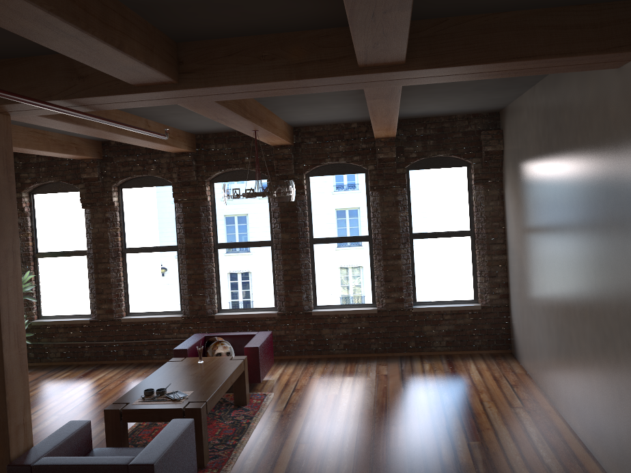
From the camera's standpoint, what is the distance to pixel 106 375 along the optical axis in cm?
865

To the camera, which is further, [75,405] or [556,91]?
[75,405]

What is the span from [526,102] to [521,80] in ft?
2.61

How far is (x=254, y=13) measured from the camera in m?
3.41

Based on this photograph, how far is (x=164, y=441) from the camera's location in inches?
178

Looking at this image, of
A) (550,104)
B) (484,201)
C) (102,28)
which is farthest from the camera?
(484,201)

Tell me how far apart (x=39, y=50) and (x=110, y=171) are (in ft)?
17.6

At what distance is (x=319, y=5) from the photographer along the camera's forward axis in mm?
3329

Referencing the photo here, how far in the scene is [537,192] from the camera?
259 inches

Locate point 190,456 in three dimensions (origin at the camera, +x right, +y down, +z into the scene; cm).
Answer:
(-99, 174, 486)

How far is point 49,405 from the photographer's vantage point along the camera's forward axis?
24.5ft

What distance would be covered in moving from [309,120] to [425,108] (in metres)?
1.55

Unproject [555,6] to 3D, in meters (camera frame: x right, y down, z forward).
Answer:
(1.45, -1.39, 3.60)

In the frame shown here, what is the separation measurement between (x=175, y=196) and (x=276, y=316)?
2.34 m

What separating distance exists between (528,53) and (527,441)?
11.8 feet

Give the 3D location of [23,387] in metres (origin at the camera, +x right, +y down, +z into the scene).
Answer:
(-2.18, 1.13, 4.56)

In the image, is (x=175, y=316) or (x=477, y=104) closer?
(x=477, y=104)

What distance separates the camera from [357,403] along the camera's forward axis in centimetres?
687

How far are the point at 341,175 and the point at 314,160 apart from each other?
490mm

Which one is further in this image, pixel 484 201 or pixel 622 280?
pixel 484 201

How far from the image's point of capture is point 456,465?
205 inches

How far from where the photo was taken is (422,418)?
630cm

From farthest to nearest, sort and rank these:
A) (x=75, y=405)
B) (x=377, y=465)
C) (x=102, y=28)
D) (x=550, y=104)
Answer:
1. (x=75, y=405)
2. (x=550, y=104)
3. (x=377, y=465)
4. (x=102, y=28)
